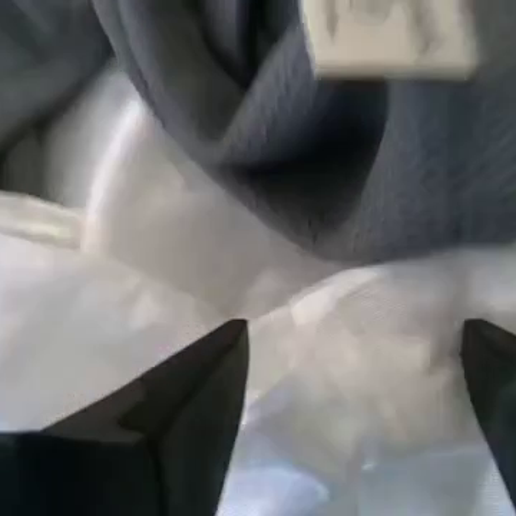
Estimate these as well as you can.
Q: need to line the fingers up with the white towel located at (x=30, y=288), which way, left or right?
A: left
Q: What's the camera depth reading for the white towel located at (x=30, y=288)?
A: 0.115 meters
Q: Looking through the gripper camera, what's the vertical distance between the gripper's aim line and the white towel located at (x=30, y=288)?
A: 0.010 meters up
